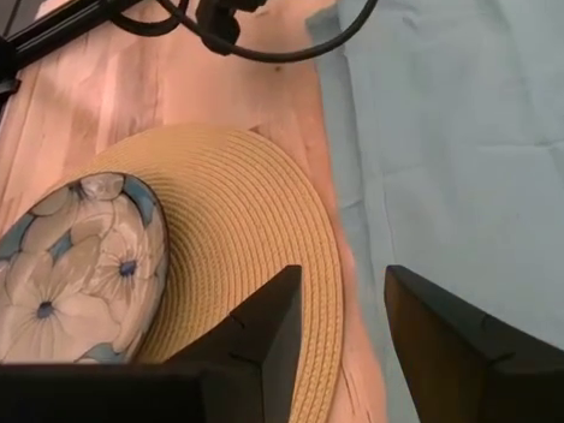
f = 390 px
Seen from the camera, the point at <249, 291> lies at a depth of 266 mm.
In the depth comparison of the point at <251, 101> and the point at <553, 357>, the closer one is the point at <553, 357>.
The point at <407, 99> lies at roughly 286 mm from the camera.
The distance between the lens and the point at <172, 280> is 298 mm.
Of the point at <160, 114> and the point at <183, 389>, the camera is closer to the point at <183, 389>.
